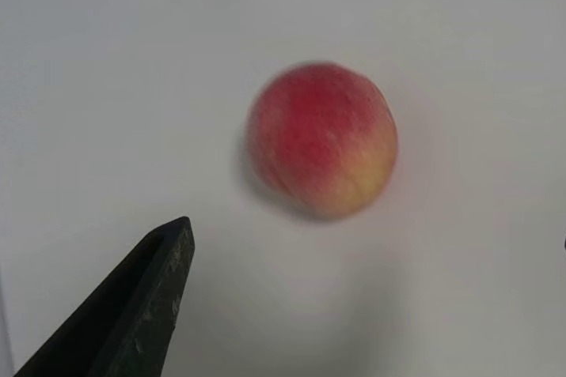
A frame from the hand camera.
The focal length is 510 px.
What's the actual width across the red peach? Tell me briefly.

Around 7.0 centimeters, I'd say.

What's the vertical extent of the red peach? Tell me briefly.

It stands 7.2 centimeters high.

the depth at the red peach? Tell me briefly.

Approximately 21.6 centimeters.

